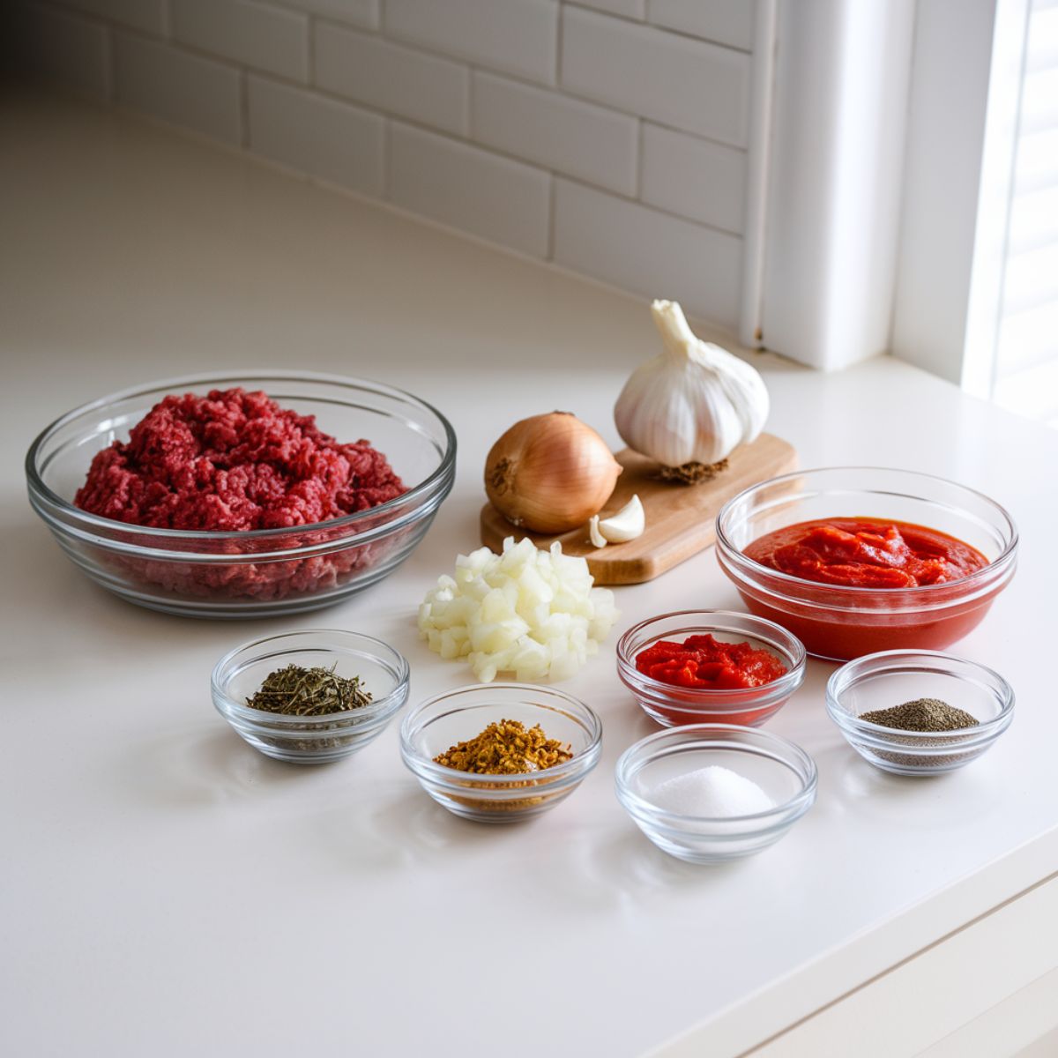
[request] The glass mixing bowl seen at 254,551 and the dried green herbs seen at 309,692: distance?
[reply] around 10 centimeters
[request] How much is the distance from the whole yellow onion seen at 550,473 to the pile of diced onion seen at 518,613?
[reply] around 11 centimeters
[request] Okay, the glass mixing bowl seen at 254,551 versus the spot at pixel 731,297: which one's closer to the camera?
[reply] the glass mixing bowl seen at 254,551
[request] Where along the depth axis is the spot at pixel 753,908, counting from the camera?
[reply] around 99 centimeters
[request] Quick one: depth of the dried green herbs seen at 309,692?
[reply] around 108 centimeters
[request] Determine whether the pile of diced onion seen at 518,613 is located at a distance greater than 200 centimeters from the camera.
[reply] no
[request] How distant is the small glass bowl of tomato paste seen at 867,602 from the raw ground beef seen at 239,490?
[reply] around 33 centimeters
